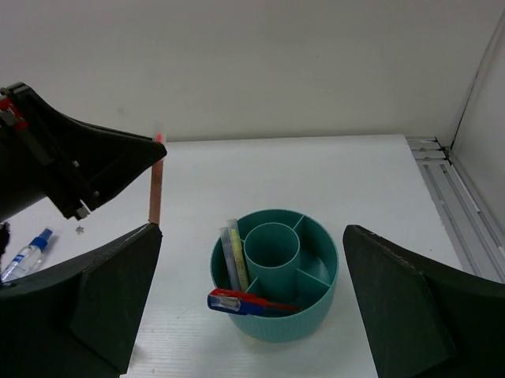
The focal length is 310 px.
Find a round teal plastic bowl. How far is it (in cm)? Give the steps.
Pixel: (305, 277)
Edge pixels: (278, 341), (291, 211)
Apparent size = sqrt((291 - 278)^2 + (341 - 211)^2) = 131 px
Real size ≈ 15.7 cm
Depth = focal length * real size / apparent size = 310 * 15.7 / 131 = 37.2 cm
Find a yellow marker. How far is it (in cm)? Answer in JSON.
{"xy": [232, 224], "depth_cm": 38.2}
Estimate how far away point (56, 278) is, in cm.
8.1
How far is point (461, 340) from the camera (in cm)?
6.5
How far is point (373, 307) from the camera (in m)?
0.112
